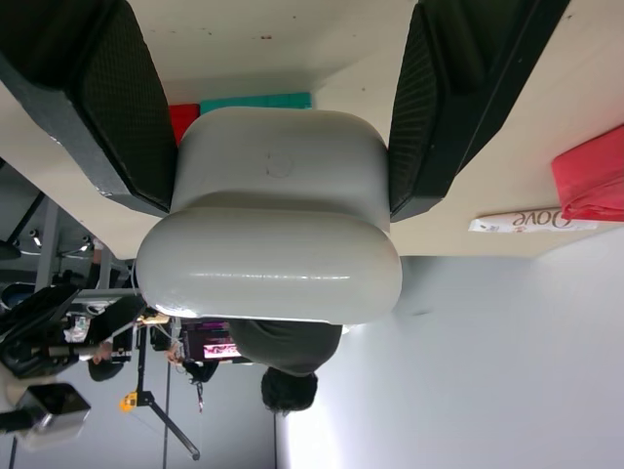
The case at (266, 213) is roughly 4.9 centimetres across.
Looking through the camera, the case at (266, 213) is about 7.8 centimetres away.
